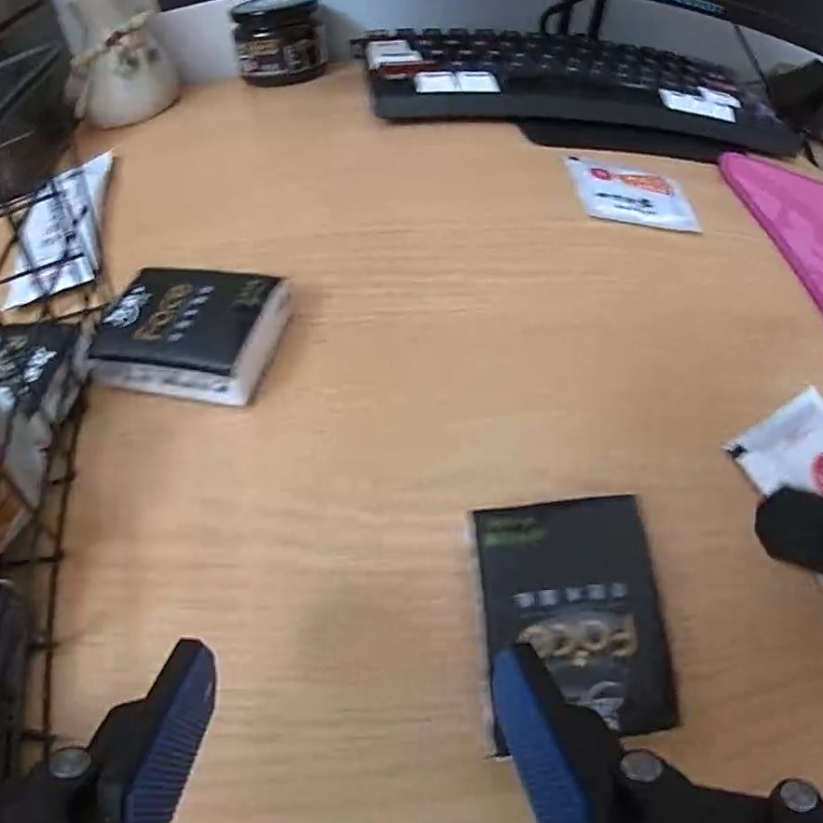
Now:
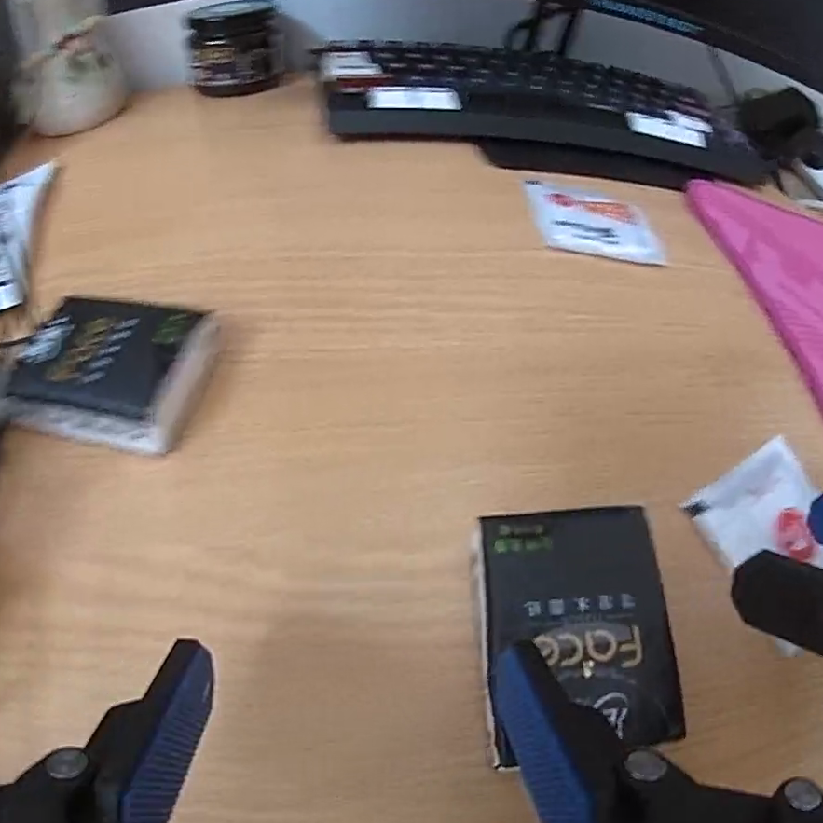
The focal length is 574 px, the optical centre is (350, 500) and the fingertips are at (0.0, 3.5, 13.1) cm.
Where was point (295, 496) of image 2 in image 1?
[361, 446]
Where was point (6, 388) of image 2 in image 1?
[87, 350]
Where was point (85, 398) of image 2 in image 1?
[167, 356]
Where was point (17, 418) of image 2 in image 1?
[101, 376]
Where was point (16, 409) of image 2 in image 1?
[100, 368]
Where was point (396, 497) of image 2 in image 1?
[455, 445]
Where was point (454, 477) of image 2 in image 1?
[508, 427]
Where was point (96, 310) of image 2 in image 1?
[172, 279]
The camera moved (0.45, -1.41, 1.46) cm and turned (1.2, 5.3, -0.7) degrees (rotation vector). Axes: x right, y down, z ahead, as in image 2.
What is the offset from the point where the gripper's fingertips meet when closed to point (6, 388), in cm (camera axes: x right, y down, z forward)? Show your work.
Same point in image 1: (87, 350)
Lens distortion: large, but it has little effect on this depth
Corrected for the turn = (87, 350) rotated by (-1.2, -5.3, 0.7) degrees = (23, 352)
Parallax in y = 352 - 388 = -36 px
Pixels from centre = 352 - 500 = -148 px
Depth = (focal length * move down - pixels from centre * move ahead) / parallax = (574 * (-1.41) - (-148) * 1.46) / (-36) = (-809.34 - (-216.08)) / (-36) = -593.26 / (-36) = 16.5 cm
Right of the camera ≈ -11.6 cm
Down from the camera ≈ -3.8 cm
From the fingertips = (right, down, depth) - fingertips = (-11.6, -3.8, 16.5) - (0.0, 3.5, 13.1) = (-11.6, -7.3, 3.4) cm
Between the fingers? no
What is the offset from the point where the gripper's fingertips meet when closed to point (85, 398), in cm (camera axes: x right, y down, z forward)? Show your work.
Same point in image 1: (167, 356)
Lens distortion: large, but it has little effect on this depth
Corrected for the turn = (167, 356) rotated by (-1.2, -5.3, 0.7) degrees = (109, 361)
Parallax in y = 361 - 398 = -37 px
Pixels from centre = 361 - 500 = -139 px
Depth = (focal length * move down - pixels from centre * move ahead) / parallax = (574 * (-1.41) - (-139) * 1.46) / (-37) = (-809.34 - (-202.94)) / (-37) = -606.4 / (-37) = 16.4 cm
Right of the camera ≈ -8.3 cm
Down from the camera ≈ -3.2 cm
From the fingertips = (right, down, depth) - fingertips = (-8.3, -3.2, 16.4) - (0.0, 3.5, 13.1) = (-8.3, -6.7, 3.3) cm
Between the fingers? no
